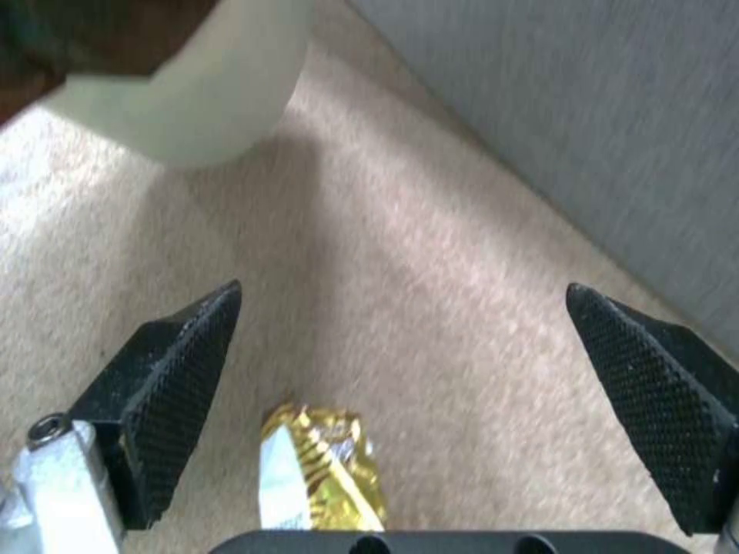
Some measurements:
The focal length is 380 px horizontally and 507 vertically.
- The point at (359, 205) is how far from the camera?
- 34.7 centimeters
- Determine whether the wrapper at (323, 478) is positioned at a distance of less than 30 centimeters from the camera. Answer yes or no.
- yes
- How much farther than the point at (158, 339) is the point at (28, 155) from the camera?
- 29.5 centimeters
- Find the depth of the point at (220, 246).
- 32.8 centimeters
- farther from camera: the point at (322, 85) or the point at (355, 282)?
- the point at (322, 85)
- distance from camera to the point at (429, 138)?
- 38.1 centimeters
